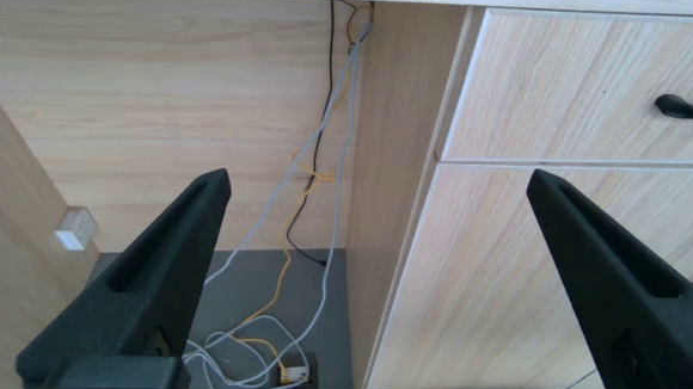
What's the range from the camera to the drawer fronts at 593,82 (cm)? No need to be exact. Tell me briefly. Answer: The drawer fronts at 593,82 sits 29 cm from the camera.
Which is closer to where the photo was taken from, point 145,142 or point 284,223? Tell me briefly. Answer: Weighing point 145,142 against point 284,223 for camera distance, the nearer is point 145,142.
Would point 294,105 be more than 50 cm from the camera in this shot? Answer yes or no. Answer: Yes.
